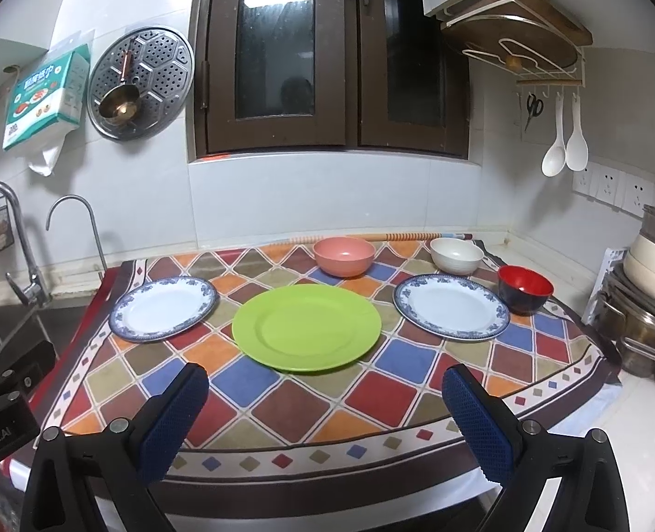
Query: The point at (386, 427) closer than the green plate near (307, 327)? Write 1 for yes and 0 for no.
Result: 1
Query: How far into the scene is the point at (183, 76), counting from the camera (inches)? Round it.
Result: 17 in
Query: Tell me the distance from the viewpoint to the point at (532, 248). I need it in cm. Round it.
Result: 67 cm
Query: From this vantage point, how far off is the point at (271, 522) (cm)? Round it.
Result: 16 cm
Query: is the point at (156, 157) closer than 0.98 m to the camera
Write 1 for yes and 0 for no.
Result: 1
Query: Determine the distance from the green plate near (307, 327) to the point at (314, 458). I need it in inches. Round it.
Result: 8 in
